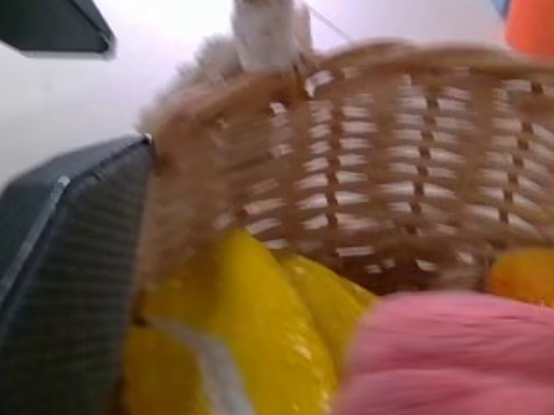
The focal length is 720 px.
- From where the camera stands, is point (419, 51) or the spot @ (226, 383) closer?
- The spot @ (226, 383)
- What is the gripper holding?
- Nothing that can be seen
- Depth to point (517, 103), please. Roughly is fine. Spell it out.
- Twenty-four centimetres
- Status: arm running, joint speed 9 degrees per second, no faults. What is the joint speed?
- The joint speed is 9 degrees per second.
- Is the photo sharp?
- No, it's blurry
- what depth is point (228, 385) at
Roughly is fine. Spell it out.
- Nineteen centimetres
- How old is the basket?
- Can't tell from the photo
